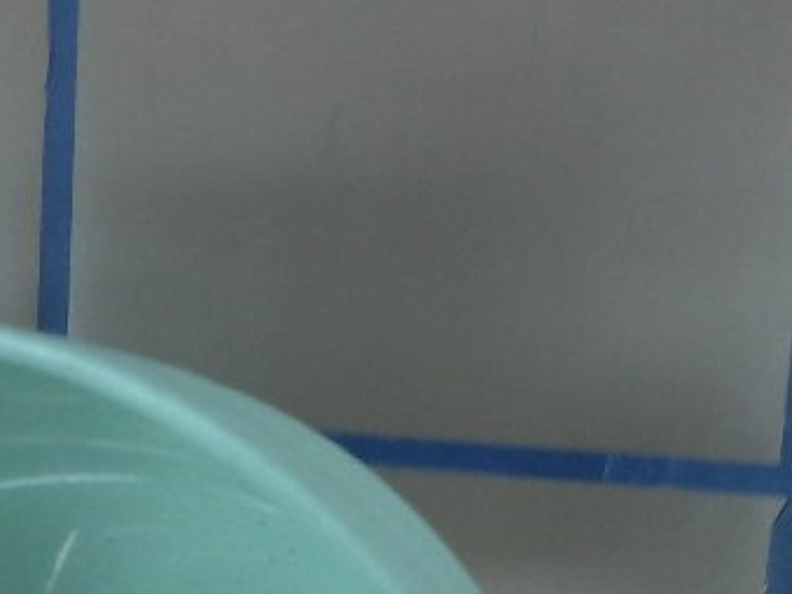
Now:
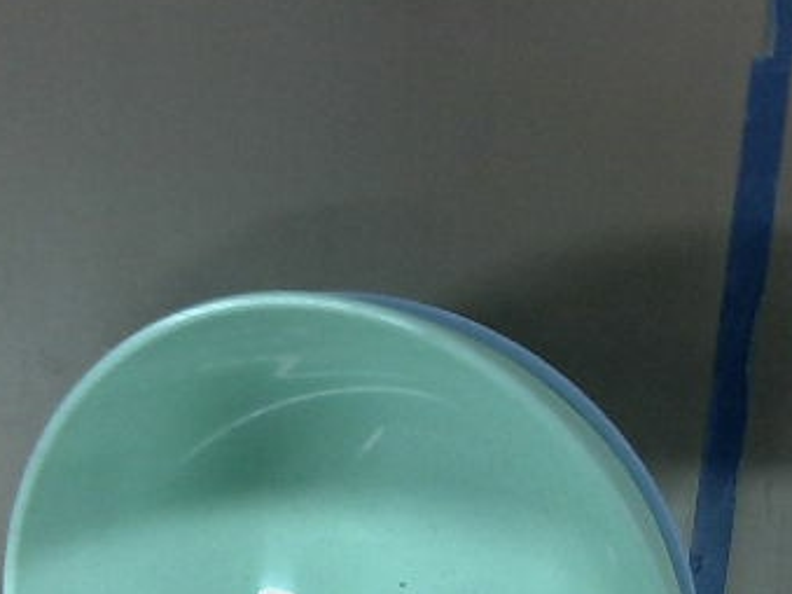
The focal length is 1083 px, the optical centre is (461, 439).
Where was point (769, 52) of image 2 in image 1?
out of view
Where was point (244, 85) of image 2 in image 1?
out of view
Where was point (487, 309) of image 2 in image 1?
out of view
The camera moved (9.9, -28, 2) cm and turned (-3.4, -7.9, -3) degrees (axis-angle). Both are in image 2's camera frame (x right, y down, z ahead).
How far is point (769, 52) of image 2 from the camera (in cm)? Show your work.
Match in image 1: out of view, so can't triangulate
Depth ≈ 26.2 cm
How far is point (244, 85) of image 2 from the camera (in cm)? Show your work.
Match in image 1: out of view, so can't triangulate
Depth ≈ 28.4 cm
